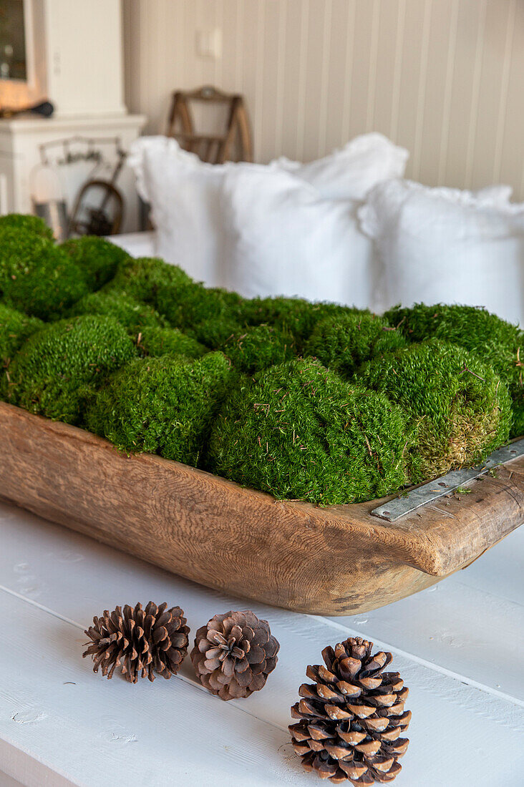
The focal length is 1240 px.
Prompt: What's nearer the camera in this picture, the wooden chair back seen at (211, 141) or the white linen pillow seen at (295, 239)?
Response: The white linen pillow

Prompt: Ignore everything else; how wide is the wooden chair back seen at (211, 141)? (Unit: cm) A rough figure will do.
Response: 35 centimetres

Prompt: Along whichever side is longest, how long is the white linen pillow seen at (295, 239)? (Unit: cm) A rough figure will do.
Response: 49 centimetres

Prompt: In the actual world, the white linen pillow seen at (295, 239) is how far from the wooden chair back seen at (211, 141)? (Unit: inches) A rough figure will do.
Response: 60 inches

